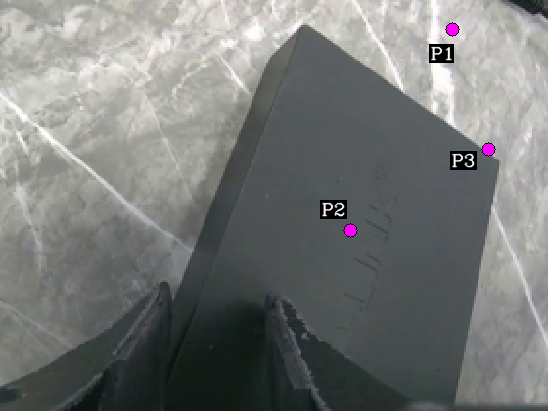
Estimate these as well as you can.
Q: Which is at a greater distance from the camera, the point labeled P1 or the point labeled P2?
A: the point labeled P1
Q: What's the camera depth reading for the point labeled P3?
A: 25.7 centimetres
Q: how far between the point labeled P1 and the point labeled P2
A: 14.5 centimetres
